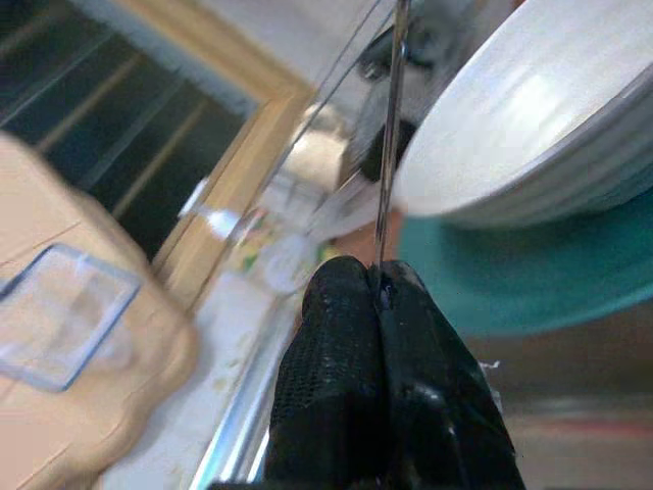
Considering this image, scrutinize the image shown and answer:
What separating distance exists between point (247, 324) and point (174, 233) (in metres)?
0.174

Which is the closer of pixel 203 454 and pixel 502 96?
pixel 502 96

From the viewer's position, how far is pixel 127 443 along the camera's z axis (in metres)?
0.394

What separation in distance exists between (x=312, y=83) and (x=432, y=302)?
720mm

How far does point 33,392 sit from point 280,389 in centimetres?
42.5

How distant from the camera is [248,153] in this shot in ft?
2.049

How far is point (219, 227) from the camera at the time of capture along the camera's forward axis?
41.8cm

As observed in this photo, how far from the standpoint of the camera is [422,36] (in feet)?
1.568

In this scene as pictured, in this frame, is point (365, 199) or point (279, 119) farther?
point (279, 119)

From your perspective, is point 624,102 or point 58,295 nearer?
point 624,102

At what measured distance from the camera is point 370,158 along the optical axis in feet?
1.333

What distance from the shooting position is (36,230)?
1.447 feet

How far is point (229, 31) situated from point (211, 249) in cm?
39.2

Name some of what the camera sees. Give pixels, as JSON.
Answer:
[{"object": "thin metal utensil", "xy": [390, 123]}]

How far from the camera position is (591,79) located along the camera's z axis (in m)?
0.211

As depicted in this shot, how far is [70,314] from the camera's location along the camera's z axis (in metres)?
0.388

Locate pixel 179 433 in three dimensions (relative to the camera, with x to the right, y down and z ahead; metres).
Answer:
(-0.160, 0.197, 0.430)

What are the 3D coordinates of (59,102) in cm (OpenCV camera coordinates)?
(-38.8, -20.6, 57.9)
